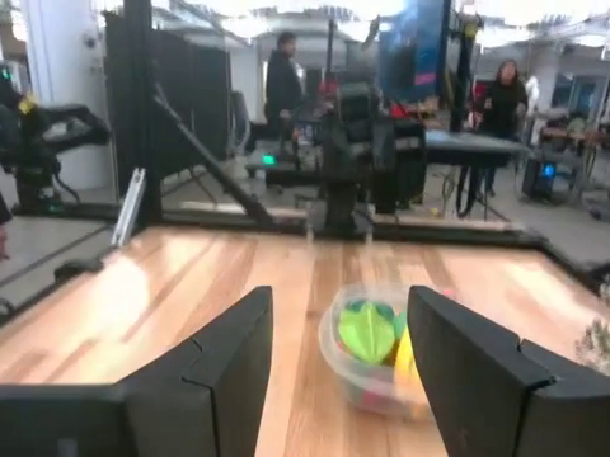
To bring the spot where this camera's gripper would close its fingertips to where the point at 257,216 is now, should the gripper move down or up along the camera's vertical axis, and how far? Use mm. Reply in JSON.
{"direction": "up", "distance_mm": 41}

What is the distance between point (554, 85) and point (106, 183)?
490.7 cm

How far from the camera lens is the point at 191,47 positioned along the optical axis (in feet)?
14.138

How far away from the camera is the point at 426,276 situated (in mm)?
621

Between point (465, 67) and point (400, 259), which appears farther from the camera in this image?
point (465, 67)

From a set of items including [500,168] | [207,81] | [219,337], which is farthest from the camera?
[207,81]

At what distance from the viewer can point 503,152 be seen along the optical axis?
1.140 meters

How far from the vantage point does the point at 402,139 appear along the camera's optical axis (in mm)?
586

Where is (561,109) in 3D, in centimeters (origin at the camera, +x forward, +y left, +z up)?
(462.4, -287.0, 133.1)

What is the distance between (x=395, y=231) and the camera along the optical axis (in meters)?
0.765

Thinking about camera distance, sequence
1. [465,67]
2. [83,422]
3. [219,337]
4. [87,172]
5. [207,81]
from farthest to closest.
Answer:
[207,81]
[87,172]
[465,67]
[219,337]
[83,422]

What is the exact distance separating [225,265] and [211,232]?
0.513 ft

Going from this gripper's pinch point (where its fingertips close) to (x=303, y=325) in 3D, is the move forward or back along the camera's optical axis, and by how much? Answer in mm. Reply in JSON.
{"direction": "forward", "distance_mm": 361}

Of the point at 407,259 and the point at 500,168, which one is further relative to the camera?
the point at 500,168

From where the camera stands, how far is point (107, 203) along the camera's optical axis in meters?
0.838

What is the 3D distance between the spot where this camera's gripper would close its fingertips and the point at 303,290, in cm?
45.5

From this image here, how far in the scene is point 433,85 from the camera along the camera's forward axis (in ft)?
3.386

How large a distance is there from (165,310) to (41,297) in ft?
0.522

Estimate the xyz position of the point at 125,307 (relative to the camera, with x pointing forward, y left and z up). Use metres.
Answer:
(0.489, 0.214, -0.095)

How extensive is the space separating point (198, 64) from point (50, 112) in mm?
3946

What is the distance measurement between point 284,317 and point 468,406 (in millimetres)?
421

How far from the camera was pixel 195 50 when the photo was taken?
4342mm

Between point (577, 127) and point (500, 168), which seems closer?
point (500, 168)

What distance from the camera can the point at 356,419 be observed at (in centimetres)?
33.6

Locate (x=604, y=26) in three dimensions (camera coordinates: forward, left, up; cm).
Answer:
(432.4, -313.6, 212.4)

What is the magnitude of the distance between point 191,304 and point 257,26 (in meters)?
4.385

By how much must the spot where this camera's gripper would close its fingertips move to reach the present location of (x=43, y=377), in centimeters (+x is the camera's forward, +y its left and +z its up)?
(25.6, 24.4, -11.4)
